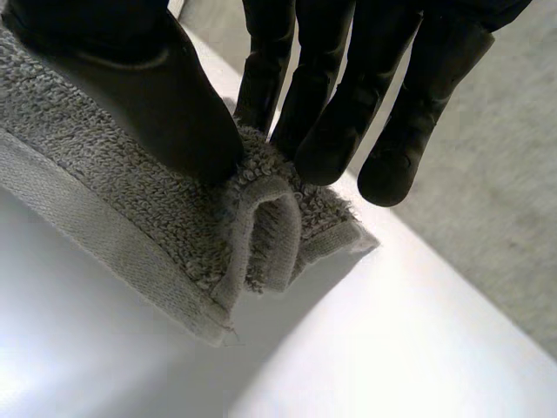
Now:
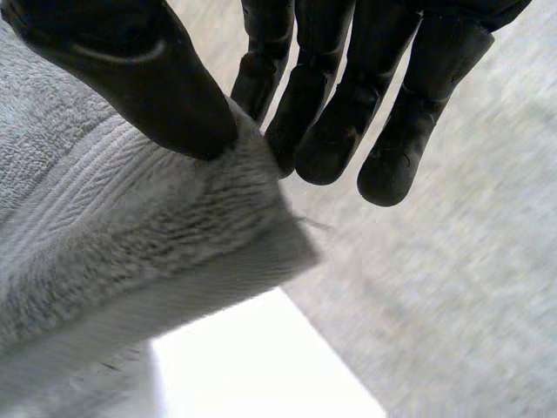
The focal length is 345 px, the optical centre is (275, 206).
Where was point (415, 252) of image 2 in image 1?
[553, 152]
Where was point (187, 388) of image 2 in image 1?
[344, 281]
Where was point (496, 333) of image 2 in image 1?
out of view
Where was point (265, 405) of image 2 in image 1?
[413, 304]
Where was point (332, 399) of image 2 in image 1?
[468, 309]
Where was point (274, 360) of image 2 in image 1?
[407, 269]
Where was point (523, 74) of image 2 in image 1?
out of view
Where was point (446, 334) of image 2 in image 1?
out of view
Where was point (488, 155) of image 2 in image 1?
out of view
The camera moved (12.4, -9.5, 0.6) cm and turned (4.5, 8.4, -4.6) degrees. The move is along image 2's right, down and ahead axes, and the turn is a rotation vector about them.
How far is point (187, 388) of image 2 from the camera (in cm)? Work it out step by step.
In image 1: (344, 281)
Lens distortion: small
Without the rotation = (344, 281) rotated by (-4.5, -8.4, 4.6) degrees = (286, 312)
Shift in x = 286 - 187 = 99 px
Pixels from centre = 286 - 275 = 11 px
Depth = (focal length * move right - pixels from centre * move ahead) / shift = (345 * 12.4 - 11 * 0.6) / 99 = (4278 - 6.6) / 99 = 4271.4 / 99 = 43.1 cm
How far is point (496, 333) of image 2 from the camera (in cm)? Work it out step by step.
In image 1: out of view, so can't triangulate
Estimated depth ~ 58.3 cm
